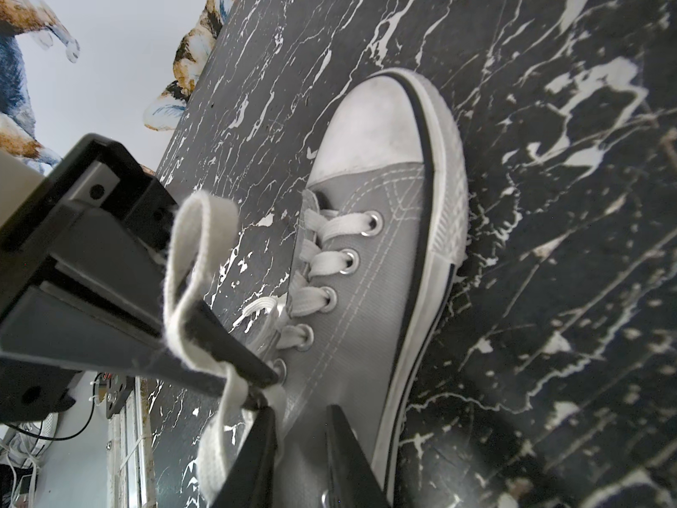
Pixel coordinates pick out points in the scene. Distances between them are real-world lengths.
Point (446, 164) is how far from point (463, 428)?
Measured in 3D, the distance from point (463, 428) to point (446, 164) is 94 mm.
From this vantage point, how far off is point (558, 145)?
Point (558, 145) is at a depth of 125 mm.
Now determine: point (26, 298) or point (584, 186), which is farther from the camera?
As for point (26, 298) and point (584, 186), the farther away is point (584, 186).
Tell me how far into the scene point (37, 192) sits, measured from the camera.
From where the picture was taken, point (37, 192) is about 95 mm away.
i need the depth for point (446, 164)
The estimated depth of point (446, 164) from the camera is 108 mm.
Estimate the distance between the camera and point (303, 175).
From the viewpoint of this photo, point (303, 175) is 219 mm away.
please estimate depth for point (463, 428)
Measured from the camera, point (463, 428) is 117 mm away.
